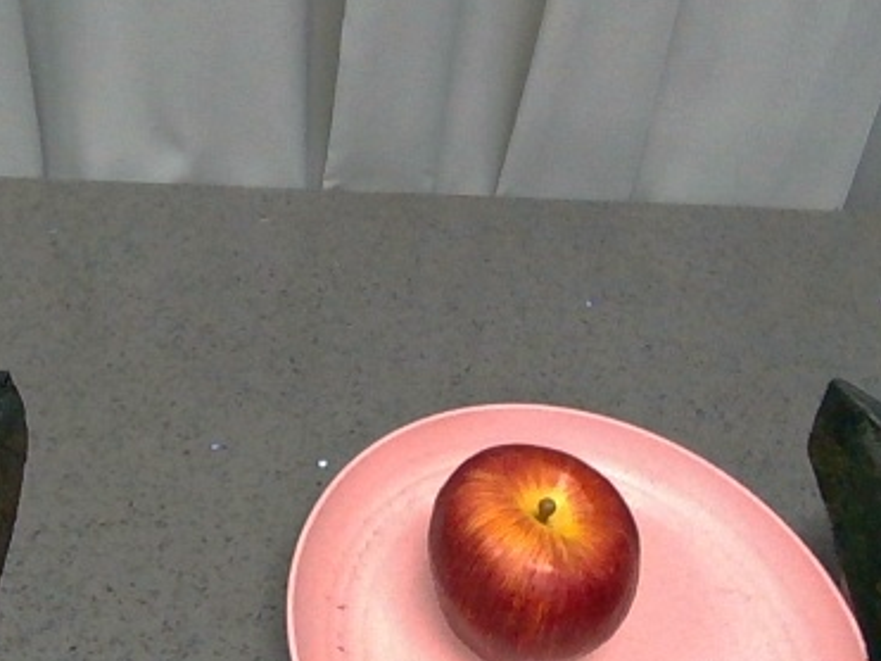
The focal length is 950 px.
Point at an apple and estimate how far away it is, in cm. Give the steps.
Location: (533, 543)
Opposite edges: (478, 452), (584, 652)
Size in the image = sqrt((584 - 478)^2 + (652 - 452)^2) = 226 px
Physical size ≈ 8.0 cm
Depth = focal length * physical size / size in the image = 950 * 8.0 / 226 = 33.6 cm
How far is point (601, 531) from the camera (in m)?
0.349
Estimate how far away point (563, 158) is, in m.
0.673
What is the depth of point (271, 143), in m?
0.669
